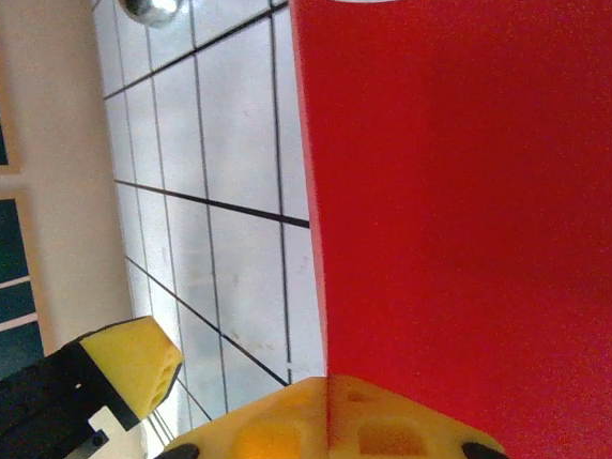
Q1. How far into the scene is the surface at (39, 254), counting from the camera?
1) 1044 mm
2) 568 mm
A1. 2

Q2. what is distance between the surface at (300, 244) and the surface at (437, 91)
1) 57 mm
2) 194 mm
3) 105 mm
A2. 3

Q3. How far back from the lens is the surface at (501, 182)?
1) 250 mm
2) 81 mm
3) 172 mm
4) 118 mm
A3. 4

Q4. Give me the direct distance from the surface at (293, 127) to the surface at (39, 254).
1) 513 mm
2) 931 mm
A4. 1

Q5. camera to the surface at (5, 247) distance pls
1) 811 mm
2) 548 mm
A5. 2

Q6. Between the surface at (509, 141) and the surface at (293, 127), which is further from where the shot was taken?
1) the surface at (509, 141)
2) the surface at (293, 127)
A6. 2

Q7. In this picture, how far from the camera is the surface at (437, 91)?
1) 20 mm
2) 131 mm
3) 37 mm
4) 70 mm
A7. 2

